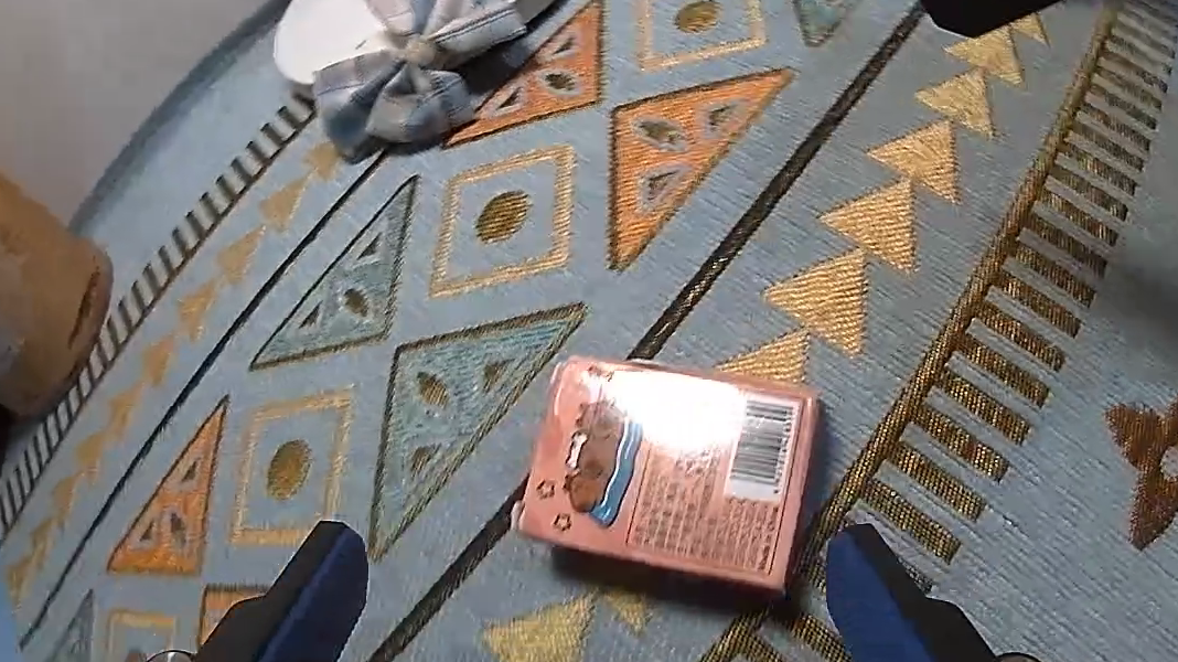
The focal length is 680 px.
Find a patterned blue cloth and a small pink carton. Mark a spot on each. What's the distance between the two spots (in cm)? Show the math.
Patterned blue cloth: pixel (404, 92), depth ~ 21.9 cm
Small pink carton: pixel (679, 470), depth ~ 13.3 cm
Gap in the image plane ~ 14.0 cm
Depth gap = 21.9 - 13.3 = 8.6 cm
Distance = sqrt(gap in the image plane**2 + depth gap**2) = sqrt(14.0**2 + 8.6**2) = 16.4 cm
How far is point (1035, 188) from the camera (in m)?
0.15
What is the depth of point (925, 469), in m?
0.14
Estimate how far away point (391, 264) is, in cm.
21.0
